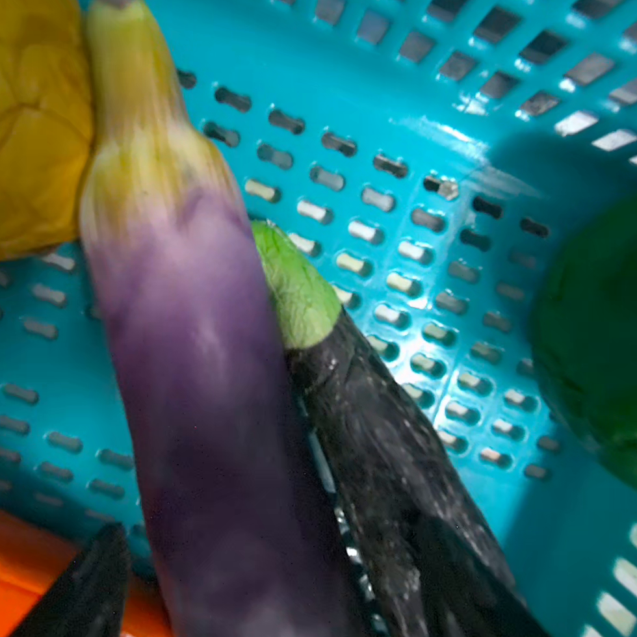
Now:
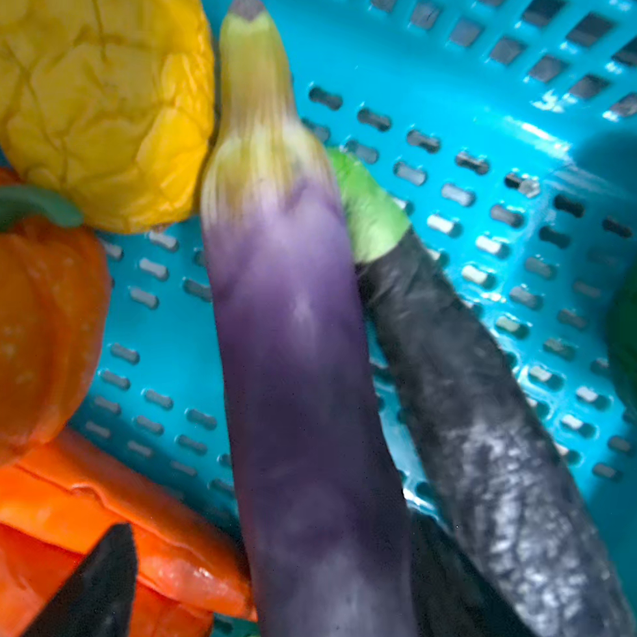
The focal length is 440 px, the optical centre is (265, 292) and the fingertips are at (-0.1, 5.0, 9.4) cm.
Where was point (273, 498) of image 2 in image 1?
[189, 553]
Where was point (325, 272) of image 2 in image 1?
[231, 293]
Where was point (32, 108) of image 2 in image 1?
out of view
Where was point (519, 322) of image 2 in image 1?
[446, 328]
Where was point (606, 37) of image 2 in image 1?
[512, 33]
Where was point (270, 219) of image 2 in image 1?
[160, 236]
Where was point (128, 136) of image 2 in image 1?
out of view
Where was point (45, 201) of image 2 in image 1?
out of view
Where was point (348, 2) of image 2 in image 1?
out of view
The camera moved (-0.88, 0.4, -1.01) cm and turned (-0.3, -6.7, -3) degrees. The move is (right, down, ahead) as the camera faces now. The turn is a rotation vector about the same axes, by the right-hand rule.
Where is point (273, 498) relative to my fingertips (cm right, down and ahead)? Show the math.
In image 1: (189, 553)
Lens distortion: small
Corrected for the turn = (189, 553) rotated by (0.3, 6.7, 3) degrees = (228, 543)
Parallax in x = 228 - 273 = -45 px
Pixels from centre = 228 - 265 = -37 px
Depth = (focal length × move right - pixels from centre × move ahead) / parallax = (440 × (-0.88) - (-37) × (-1.01)) / (-45) = (-387.2 - 37.37) / (-45) = -424.57 / (-45) = 9.4 cm
Right of the camera ≈ 0.2 cm
Down from the camera ≈ 4.1 cm
From the fingertips = (right, down, depth) - fingertips = (0.2, 4.1, 9.4) - (-0.1, 5.0, 9.4) = (0.3, -0.9, 0.0) cm
Between the fingers? yes
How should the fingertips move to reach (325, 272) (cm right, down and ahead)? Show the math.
In image 1: (231, 293)
Lens distortion: small
Corrected for the turn = (231, 293) rotated by (0.3, 6.7, 3) degrees = (283, 290)
Parallax in x = 283 - 325 = -42 px
Pixels from centre = 283 - 265 = 18 px
Depth = (focal length × move right - pixels from centre × move ahead) / parallax = (440 × (-0.88) - 18 × (-1.01)) / (-42) = (-387.2 - (-18.18)) / (-42) = -369.02 / (-42) = 8.8 cm
Right of the camera = (x - centre x) × depth / focal length = (325 - 265) × 8.8 / 440 = 1.2 cm
Down from the camera = (y - centre y) × depth / focal length = (272 - 292) × 8.8 / 440 = -0.4 cm
From the fingertips = (right, down, depth) - fingertips = (1.2, -0.4, 8.8) - (-0.1, 5.0, 9.4) = (1.3, -5.4, -0.6) cm
Between the fingers? no
